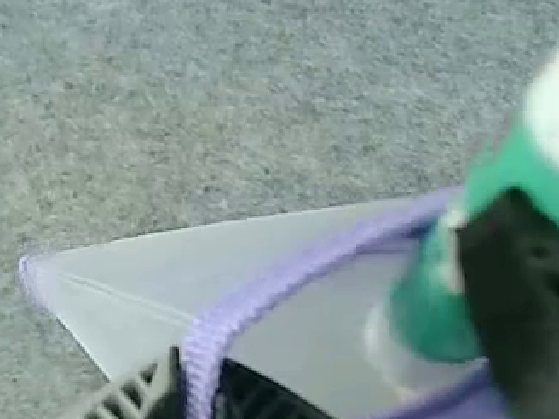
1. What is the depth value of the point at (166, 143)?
35.9 cm
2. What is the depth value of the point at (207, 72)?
38.3 cm
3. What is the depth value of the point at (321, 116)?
38.0 cm
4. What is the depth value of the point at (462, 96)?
40.0 cm
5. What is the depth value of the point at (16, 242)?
32.2 cm
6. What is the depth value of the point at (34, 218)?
32.9 cm
